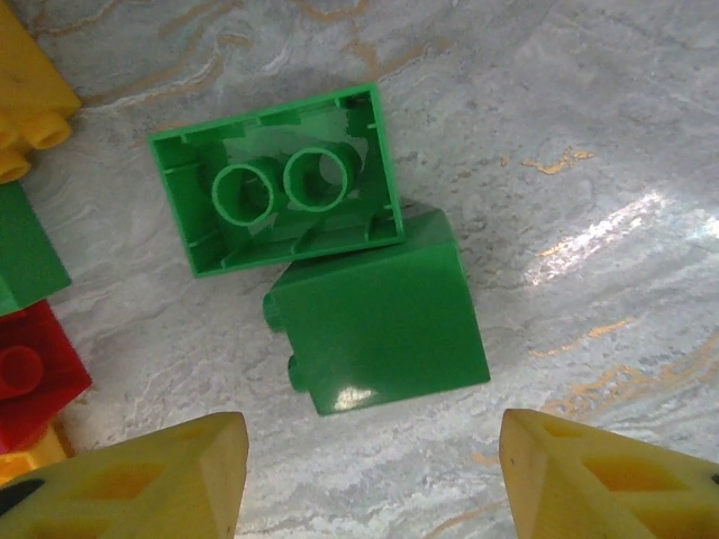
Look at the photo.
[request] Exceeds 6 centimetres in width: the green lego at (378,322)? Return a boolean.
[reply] false
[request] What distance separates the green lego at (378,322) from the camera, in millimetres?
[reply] The green lego at (378,322) sits about 88 millimetres away.
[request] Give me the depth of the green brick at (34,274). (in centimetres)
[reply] I'd estimate 11.6 centimetres.
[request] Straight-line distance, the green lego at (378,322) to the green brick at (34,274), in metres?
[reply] About 0.096 metres apart.
